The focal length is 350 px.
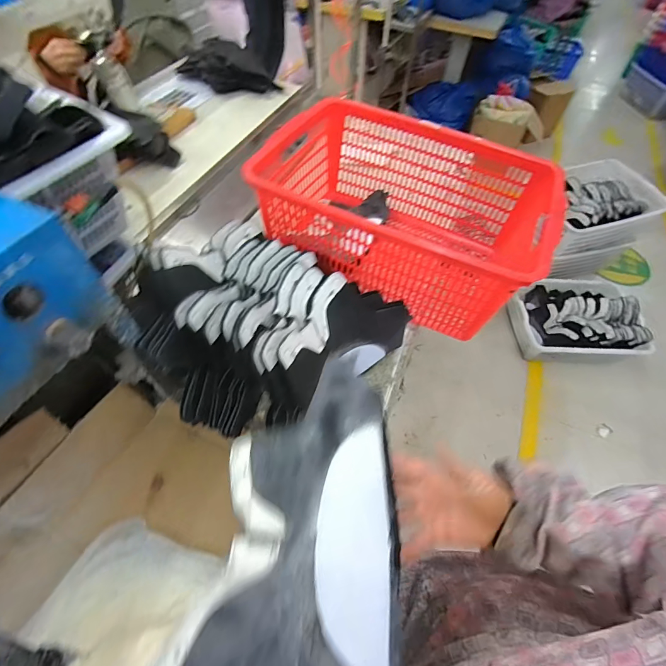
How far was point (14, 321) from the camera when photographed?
1.179 feet

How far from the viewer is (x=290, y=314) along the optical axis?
0.605m

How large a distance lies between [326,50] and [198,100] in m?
0.513

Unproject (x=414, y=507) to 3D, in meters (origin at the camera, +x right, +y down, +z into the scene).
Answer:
(0.083, 0.177, 0.358)

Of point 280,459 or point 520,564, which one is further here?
point 280,459

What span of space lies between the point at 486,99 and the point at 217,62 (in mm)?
1645

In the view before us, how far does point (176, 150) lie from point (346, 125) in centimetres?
53.4

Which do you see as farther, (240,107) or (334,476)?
(240,107)

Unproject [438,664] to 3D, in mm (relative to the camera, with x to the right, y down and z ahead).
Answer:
(103, 324, 344)

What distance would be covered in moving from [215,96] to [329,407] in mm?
1339

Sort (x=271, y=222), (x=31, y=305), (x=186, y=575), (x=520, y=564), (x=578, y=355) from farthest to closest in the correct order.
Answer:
(x=578, y=355)
(x=271, y=222)
(x=186, y=575)
(x=31, y=305)
(x=520, y=564)

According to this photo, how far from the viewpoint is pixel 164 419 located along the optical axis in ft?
2.235

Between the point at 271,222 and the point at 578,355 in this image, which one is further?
the point at 578,355

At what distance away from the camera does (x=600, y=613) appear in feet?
1.149

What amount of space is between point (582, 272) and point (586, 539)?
1829mm

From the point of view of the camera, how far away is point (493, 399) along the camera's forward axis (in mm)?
1456

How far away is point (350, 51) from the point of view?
1231mm

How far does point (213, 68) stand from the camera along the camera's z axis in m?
1.228

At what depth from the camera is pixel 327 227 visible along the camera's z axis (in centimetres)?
65.8

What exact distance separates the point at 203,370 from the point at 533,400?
1363mm

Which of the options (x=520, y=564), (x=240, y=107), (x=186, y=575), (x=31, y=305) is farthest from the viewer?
(x=240, y=107)

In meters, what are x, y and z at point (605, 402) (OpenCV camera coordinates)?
(1.096, 0.281, 1.409)

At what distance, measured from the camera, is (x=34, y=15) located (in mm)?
758
